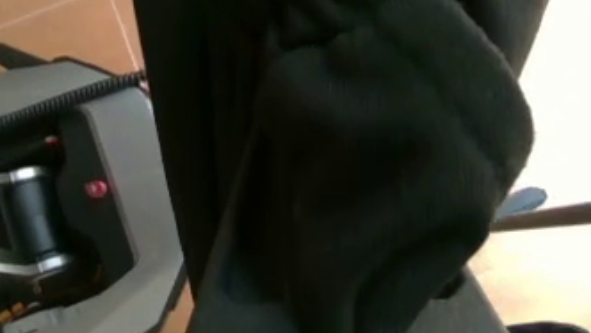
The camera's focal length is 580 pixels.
Operator: Which one's further back, the spot at (x=533, y=273) or the spot at (x=77, y=262)? Answer in a sentence.
Robot: For the spot at (x=533, y=273) versus the spot at (x=77, y=262), the deeper object is the spot at (x=533, y=273).
Operator: What's the z-distance of the spot at (x=121, y=235) from the camera? Answer in a sentence.
Robot: The camera is separated from the spot at (x=121, y=235) by 849 mm.
Operator: Which lies at the greater depth: the spot at (x=584, y=287) or the spot at (x=136, y=191)? Answer in a sentence.
Robot: Measured from the camera, the farther of the spot at (x=584, y=287) and the spot at (x=136, y=191) is the spot at (x=584, y=287).
Operator: Camera distance of the spot at (x=566, y=243)? Answer in a sentence.
Robot: Measured from the camera, the spot at (x=566, y=243) is 1112 mm away.
Operator: Estimate the distance between the camera and the spot at (x=568, y=275). Answer in a sentence.
Robot: The range from the camera to the spot at (x=568, y=275) is 1102 mm.
